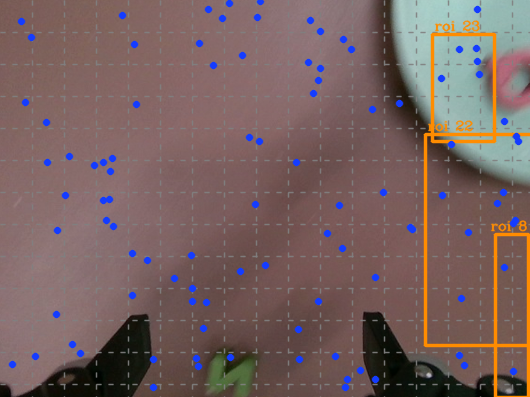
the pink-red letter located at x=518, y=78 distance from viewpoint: 210 mm
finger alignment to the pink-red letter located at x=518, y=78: right by 151 mm, up by 119 mm
